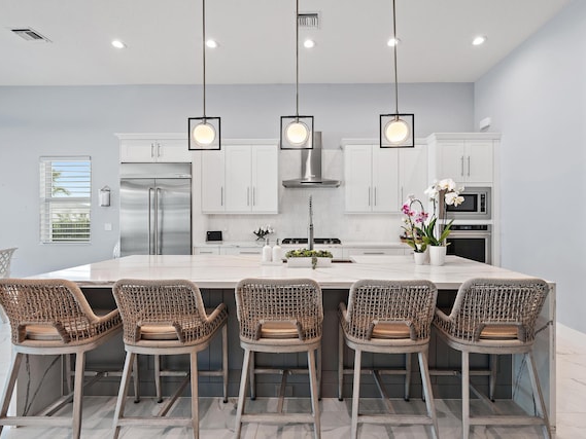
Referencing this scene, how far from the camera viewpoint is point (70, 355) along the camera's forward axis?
7.79 ft

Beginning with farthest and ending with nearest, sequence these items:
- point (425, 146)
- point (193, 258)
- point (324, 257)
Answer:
point (425, 146), point (193, 258), point (324, 257)

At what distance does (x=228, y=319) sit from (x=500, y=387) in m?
1.84

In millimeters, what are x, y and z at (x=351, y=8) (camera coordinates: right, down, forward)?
(562, -2012, 3300)

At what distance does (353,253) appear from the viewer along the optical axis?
458 cm

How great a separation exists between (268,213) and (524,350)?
11.7ft

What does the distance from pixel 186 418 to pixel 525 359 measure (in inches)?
73.4

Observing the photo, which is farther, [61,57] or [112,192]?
[112,192]

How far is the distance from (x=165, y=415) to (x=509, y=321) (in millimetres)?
1967

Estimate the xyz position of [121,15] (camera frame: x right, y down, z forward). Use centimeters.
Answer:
(-168, -200, 348)

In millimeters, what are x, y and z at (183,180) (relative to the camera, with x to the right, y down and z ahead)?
(-1398, -503, 4537)

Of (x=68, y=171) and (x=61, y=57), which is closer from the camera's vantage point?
(x=61, y=57)

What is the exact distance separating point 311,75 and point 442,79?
6.20ft

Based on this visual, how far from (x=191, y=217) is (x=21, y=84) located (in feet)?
11.4

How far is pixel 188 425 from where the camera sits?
1.78 metres

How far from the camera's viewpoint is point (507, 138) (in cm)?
425

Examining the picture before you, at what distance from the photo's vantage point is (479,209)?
4421 millimetres

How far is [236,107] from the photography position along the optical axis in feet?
17.0

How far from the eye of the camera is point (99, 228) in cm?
537

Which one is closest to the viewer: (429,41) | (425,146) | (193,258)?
(193,258)

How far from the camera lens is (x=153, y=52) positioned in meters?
4.25

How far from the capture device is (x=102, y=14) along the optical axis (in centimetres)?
347

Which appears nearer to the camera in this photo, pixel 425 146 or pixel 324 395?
pixel 324 395
